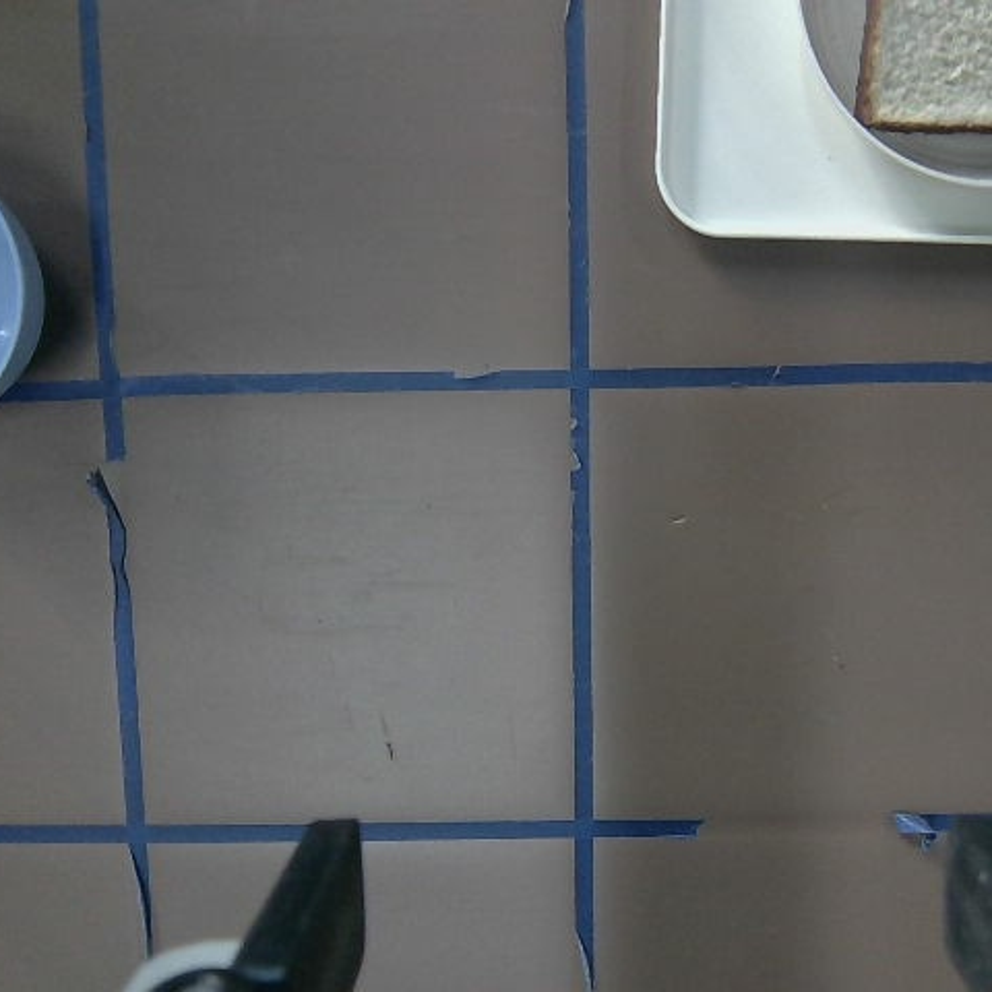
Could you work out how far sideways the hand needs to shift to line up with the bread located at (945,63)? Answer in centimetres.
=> Right 15.8cm
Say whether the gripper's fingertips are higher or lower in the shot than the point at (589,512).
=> Lower
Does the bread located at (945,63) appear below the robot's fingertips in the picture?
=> No
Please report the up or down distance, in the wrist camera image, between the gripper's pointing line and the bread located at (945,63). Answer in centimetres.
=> Up 22.6cm
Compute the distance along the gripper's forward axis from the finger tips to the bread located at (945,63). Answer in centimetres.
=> About 31.1cm
